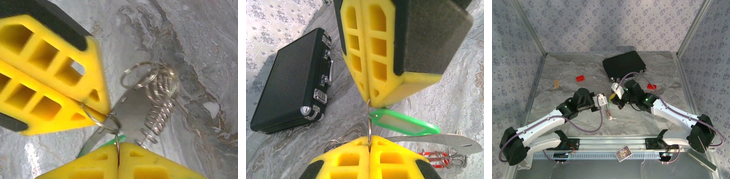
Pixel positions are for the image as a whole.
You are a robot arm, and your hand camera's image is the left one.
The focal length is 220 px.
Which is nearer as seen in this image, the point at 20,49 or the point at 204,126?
the point at 20,49

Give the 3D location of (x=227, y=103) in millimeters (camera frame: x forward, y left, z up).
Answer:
(291, -140, -18)

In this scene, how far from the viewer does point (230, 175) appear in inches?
10.11

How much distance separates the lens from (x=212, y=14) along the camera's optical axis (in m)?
0.36

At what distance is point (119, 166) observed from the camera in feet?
0.24

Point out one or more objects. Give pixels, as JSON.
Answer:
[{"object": "coil spring", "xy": [157, 111]}]

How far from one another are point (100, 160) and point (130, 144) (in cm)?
1.8

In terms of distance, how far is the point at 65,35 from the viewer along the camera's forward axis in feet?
0.28

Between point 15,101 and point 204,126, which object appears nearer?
point 15,101

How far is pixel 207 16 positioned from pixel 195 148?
0.691 feet

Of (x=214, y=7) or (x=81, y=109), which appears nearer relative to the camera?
(x=81, y=109)

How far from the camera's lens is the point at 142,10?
377 mm

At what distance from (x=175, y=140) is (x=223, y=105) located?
0.08m

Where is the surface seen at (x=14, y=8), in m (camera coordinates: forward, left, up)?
(0.075, 0.036, 0.028)

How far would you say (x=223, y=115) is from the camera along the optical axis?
286mm

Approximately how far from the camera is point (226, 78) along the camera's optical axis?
30.6 centimetres

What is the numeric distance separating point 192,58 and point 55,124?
0.884ft

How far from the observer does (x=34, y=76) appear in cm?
8.7
